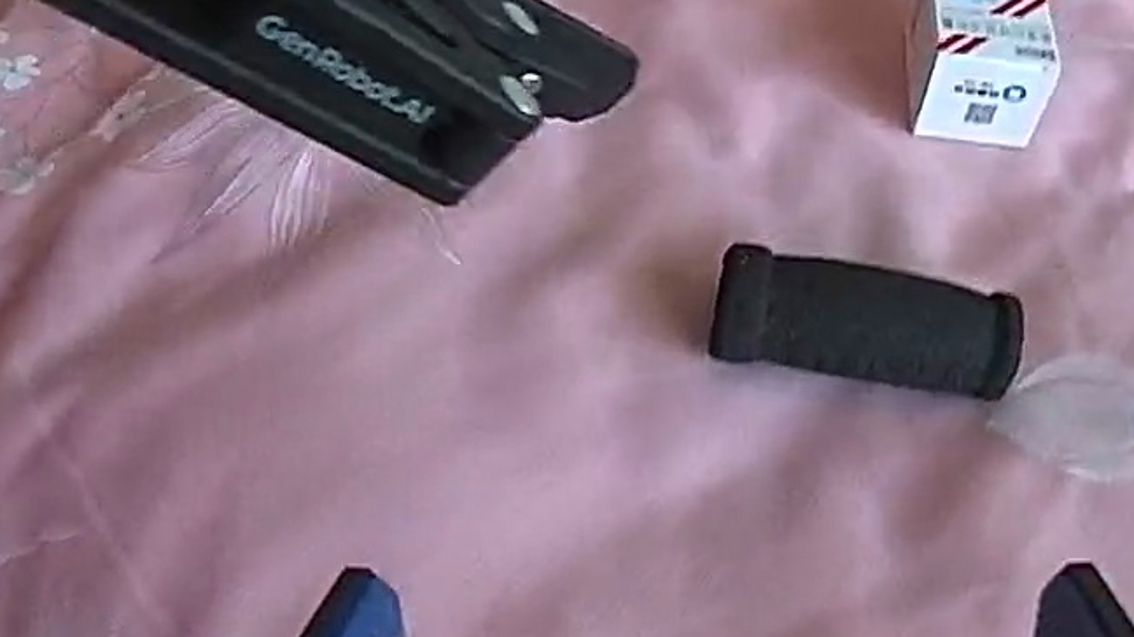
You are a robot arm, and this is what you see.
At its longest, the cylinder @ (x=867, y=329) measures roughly 8.5 cm.
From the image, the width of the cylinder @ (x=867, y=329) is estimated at 3.2 cm.
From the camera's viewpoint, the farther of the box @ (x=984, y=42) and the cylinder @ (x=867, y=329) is the box.
